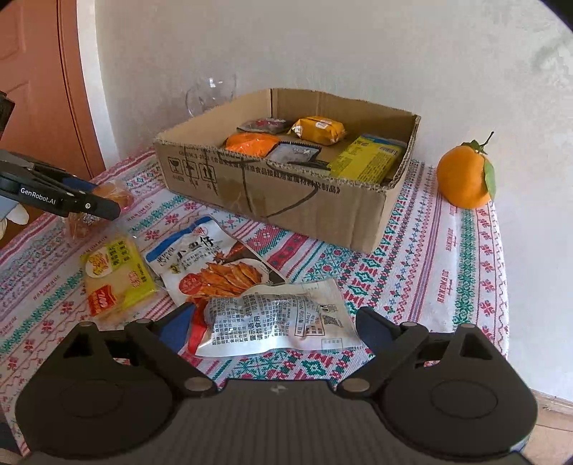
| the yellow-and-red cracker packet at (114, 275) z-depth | 0.181 m |
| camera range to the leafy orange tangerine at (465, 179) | 0.254 m |
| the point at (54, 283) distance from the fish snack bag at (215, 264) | 0.178 m |
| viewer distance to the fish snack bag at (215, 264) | 0.208 m |
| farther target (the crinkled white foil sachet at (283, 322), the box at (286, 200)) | The box |
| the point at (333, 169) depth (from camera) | 0.280 m |
